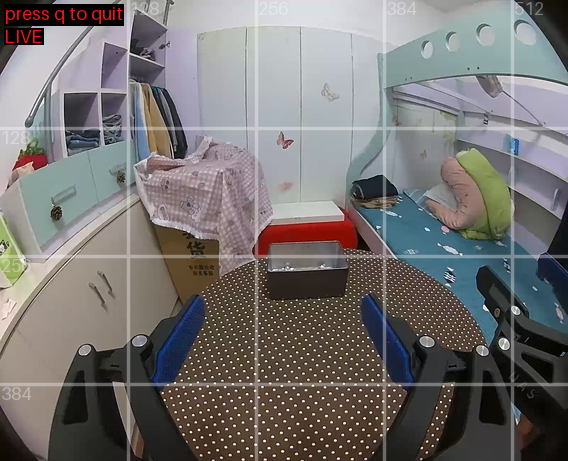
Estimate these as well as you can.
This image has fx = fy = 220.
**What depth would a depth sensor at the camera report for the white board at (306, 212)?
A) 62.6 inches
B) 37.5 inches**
A

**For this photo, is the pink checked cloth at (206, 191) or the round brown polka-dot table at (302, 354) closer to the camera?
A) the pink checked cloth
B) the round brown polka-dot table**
B

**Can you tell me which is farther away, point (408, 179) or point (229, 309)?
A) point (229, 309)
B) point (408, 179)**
B

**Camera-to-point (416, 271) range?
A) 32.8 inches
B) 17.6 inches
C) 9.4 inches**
B

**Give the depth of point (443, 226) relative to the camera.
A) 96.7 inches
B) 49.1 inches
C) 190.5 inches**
B

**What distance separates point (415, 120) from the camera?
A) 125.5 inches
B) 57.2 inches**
B

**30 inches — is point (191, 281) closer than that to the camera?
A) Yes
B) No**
B

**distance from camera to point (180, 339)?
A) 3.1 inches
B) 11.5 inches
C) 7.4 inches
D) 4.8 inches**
A

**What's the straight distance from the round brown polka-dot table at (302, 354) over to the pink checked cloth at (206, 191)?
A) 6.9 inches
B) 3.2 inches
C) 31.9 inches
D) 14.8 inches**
C

